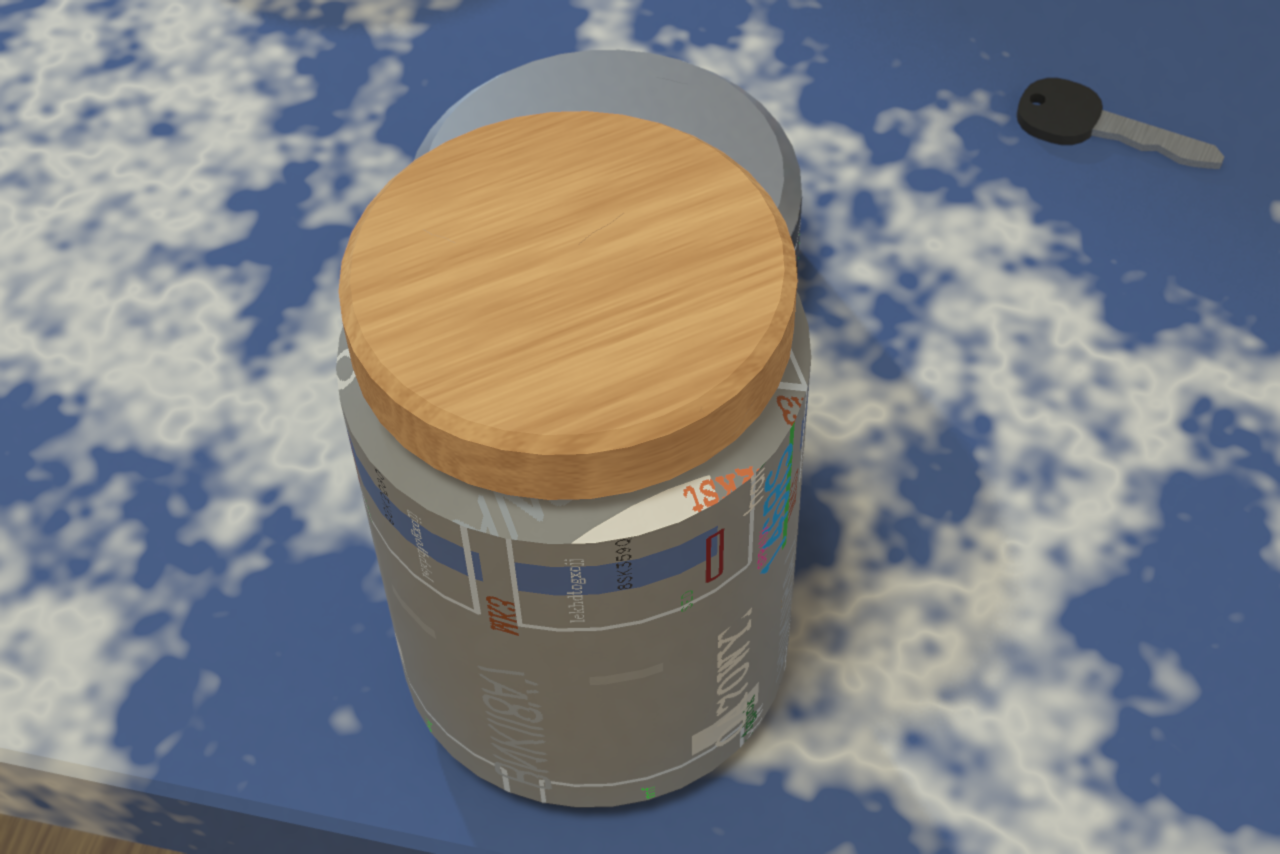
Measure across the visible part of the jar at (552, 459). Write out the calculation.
Real size ≈ 7.1 cm
Edges: (354, 459), (802, 459)
Size in the image = 802 − 354 = 448 px
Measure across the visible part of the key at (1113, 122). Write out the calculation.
Real size ≈ 4.1 cm
Edges: (1019, 103), (1192, 138)
Size in the image = √((1192 − 1019)² + (138 − 103)²) = 177 px
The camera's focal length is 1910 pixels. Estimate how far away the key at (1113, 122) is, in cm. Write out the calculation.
Distance = focal length × real size ÷ size in the image = 1910 × 4.1 ÷ 177 = 44.2 cm
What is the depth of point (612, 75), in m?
0.426
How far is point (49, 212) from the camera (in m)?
0.453
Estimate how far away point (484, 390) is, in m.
0.274
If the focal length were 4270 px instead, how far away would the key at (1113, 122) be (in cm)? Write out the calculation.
Distance = focal length × real size ÷ size in the image = 4270 × 4.1 ÷ 177 = 98.9 cm
